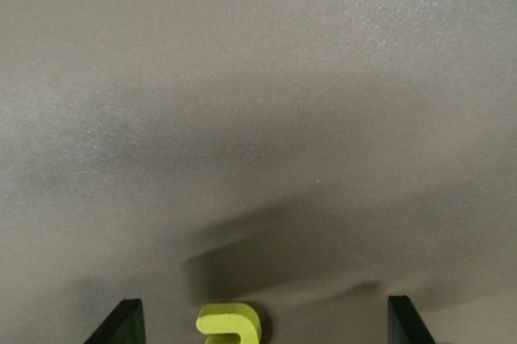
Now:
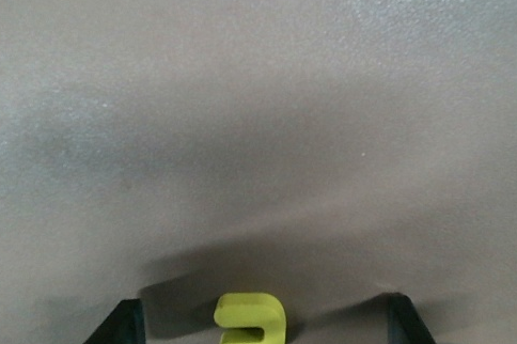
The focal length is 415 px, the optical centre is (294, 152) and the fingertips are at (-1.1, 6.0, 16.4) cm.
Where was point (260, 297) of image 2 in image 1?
[236, 307]
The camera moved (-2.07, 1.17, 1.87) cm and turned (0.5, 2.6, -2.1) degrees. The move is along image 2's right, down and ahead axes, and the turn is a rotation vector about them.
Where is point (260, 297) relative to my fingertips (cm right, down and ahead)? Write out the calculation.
Same point in image 1: (236, 307)
Lens distortion: small
With the camera's turn undone = (236, 307) rotated by (-0.5, -2.6, 2.1) degrees = (211, 310)
Parallax in x = 211 - 260 = -49 px
Pixels from centre = 211 - 294 = -83 px
Depth = (focal length * move right - pixels from centre * move ahead) / parallax = (415 * (-2.07) - (-83) * 1.87) / (-49) = (-859.05 - (-155.21)) / (-49) = -703.84 / (-49) = 14.4 cm
Right of the camera = (x - centre x) * depth / focal length = (260 - 294) * 14.4 / 415 = -1.2 cm
Down from the camera = (y - centre y) * depth / focal length = (297 - 152) * 14.4 / 415 = 5.0 cm
From the fingertips = (right, down, depth) - fingertips = (-1.2, 5.0, 14.4) - (-1.1, 6.0, 16.4) = (-0.1, -1.0, -2.0) cm
Between the fingers? maybe
